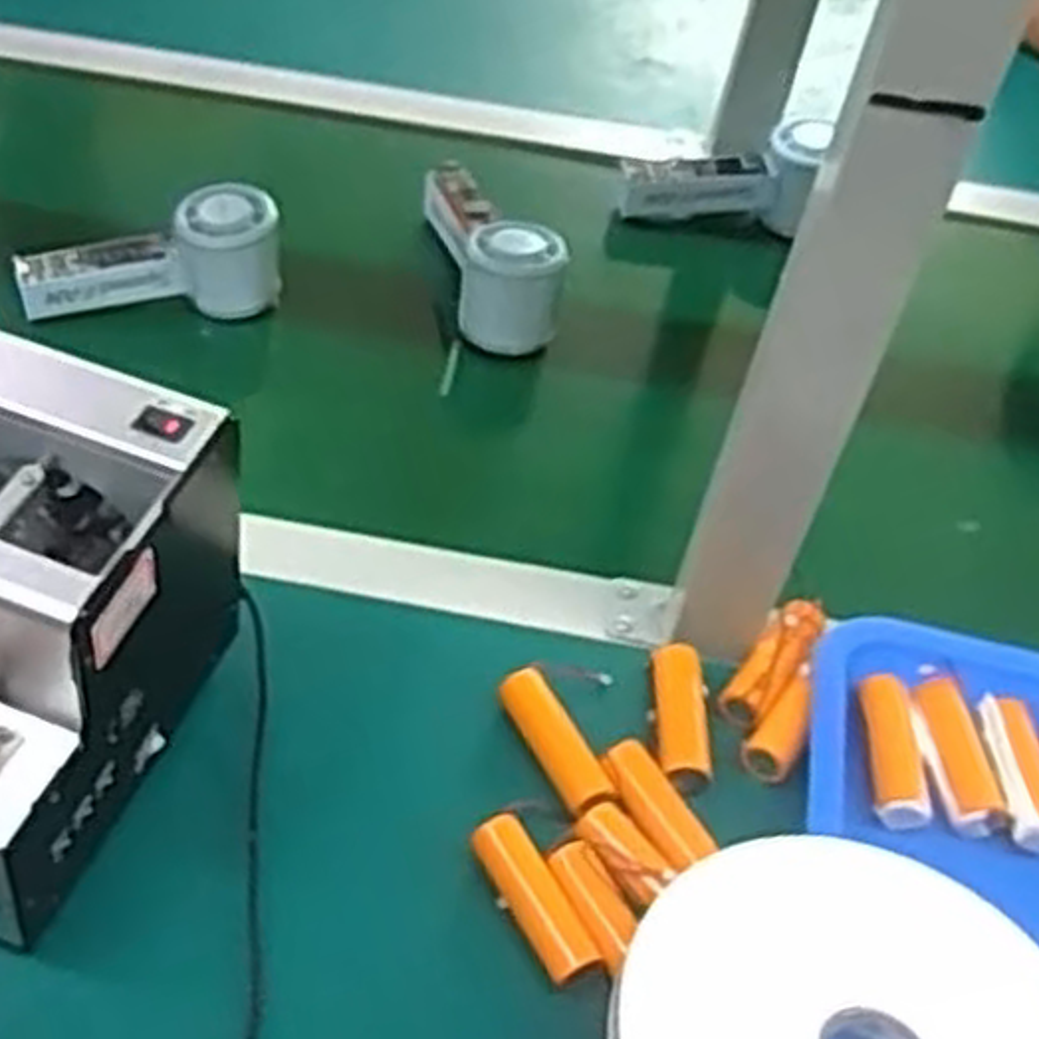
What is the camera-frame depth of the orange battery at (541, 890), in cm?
57.1
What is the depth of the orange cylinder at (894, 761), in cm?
62.8
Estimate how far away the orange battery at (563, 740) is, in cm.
62.8
